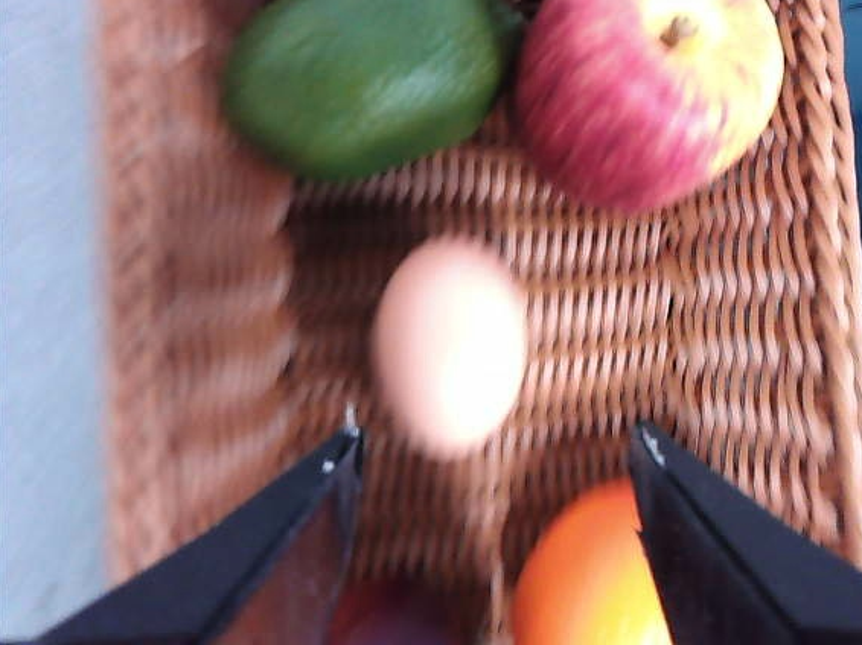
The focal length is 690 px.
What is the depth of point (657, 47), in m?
0.172
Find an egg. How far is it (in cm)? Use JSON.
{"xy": [448, 326], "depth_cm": 18.8}
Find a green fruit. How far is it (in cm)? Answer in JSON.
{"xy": [370, 67], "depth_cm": 17.3}
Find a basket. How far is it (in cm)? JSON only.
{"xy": [705, 317], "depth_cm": 23.4}
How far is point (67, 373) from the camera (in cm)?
21.3
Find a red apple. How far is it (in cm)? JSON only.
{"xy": [652, 66], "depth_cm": 17.0}
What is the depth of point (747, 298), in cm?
22.0
